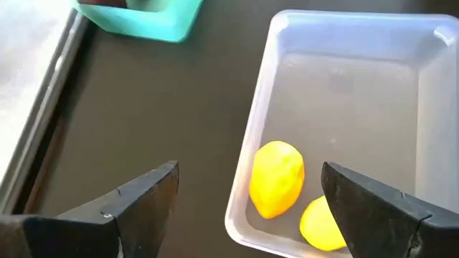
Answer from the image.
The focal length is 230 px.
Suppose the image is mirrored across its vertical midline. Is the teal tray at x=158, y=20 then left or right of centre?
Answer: right
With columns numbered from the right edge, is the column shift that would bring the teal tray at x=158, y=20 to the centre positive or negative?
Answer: negative
